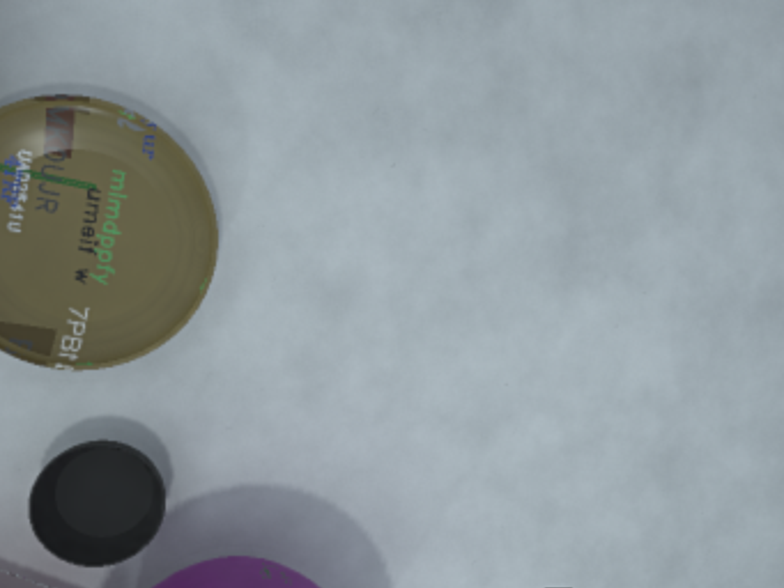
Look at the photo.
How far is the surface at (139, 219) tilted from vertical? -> 90 degrees
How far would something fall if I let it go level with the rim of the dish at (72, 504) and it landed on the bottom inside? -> 2 cm
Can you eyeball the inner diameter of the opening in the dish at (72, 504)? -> 7 cm
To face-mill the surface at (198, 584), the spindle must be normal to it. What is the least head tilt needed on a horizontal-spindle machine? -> 6 degrees
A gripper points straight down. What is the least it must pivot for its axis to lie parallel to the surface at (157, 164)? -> 66 degrees
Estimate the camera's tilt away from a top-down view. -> 15 degrees
